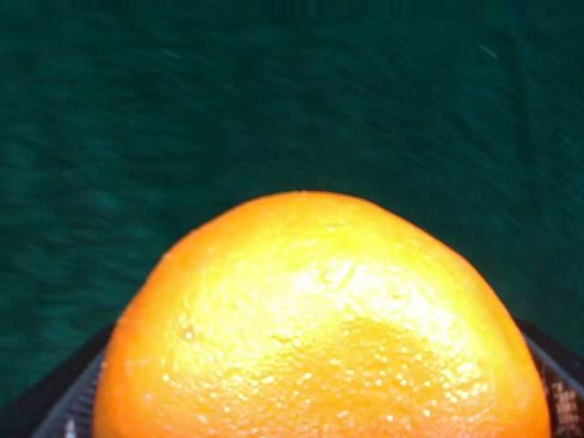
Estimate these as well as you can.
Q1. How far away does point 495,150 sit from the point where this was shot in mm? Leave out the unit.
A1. 260

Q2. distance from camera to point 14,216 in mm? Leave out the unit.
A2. 227

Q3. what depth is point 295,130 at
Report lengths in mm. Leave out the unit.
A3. 245

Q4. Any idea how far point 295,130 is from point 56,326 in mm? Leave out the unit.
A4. 129

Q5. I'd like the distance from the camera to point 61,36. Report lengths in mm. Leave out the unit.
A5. 229

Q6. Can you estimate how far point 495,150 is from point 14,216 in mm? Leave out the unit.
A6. 212

